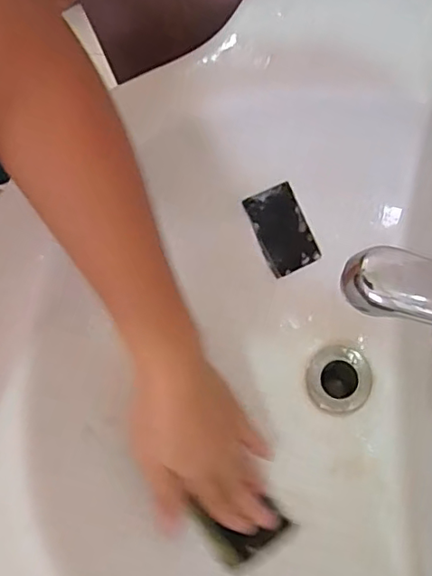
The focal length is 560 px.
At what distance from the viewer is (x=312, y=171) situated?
0.49 metres

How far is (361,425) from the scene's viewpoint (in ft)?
1.66

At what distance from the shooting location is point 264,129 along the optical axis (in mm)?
470

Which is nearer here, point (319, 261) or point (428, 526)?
point (428, 526)

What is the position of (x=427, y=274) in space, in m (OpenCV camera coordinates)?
(0.091, -0.006, 0.233)

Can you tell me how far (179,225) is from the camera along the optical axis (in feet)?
1.64

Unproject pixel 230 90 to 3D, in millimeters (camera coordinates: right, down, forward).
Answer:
(14, -164, 454)

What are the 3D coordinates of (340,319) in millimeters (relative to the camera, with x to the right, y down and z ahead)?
(120, 29, 529)

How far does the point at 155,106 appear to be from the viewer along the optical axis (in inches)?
18.25

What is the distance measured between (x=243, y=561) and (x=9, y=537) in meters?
0.17

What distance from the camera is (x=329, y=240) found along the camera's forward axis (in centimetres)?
51.3

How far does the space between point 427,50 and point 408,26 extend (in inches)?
1.03

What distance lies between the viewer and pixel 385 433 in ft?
1.63

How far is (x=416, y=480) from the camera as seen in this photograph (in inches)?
18.52

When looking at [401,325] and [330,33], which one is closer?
[330,33]

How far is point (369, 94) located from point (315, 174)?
85mm

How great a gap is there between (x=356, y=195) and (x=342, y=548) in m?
0.28

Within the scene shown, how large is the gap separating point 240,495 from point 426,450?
16.3 centimetres

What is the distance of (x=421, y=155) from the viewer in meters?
0.44

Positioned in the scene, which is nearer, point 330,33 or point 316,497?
point 330,33

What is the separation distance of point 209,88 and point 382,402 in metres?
0.32
